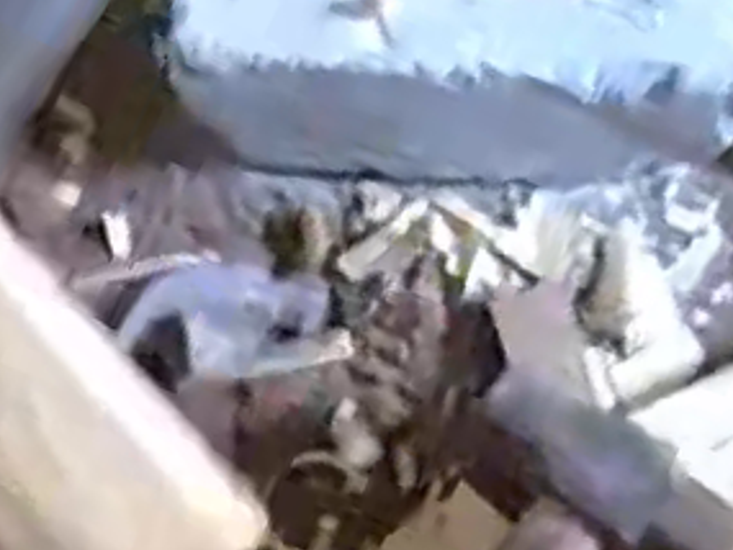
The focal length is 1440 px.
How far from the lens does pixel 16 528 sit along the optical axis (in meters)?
0.166

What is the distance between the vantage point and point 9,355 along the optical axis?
6.51 inches

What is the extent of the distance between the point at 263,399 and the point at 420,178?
0.340ft

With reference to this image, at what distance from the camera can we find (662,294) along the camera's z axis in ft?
1.799

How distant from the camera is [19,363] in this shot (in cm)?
16.6

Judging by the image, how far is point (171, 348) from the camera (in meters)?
0.542

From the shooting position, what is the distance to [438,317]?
1.793 feet

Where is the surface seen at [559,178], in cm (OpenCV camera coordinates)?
(7.4, -3.7, 55.2)

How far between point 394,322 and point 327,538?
0.281ft

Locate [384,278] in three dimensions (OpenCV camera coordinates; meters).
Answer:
(0.007, 0.001, 0.554)

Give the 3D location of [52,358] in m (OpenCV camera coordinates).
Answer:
(-0.036, 0.010, 0.166)

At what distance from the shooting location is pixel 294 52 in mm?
502

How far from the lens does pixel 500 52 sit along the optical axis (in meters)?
0.495

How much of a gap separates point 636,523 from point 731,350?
10.2cm

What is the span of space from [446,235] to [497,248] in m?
0.020

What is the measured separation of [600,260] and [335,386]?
11.1 cm

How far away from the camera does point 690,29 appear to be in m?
0.499
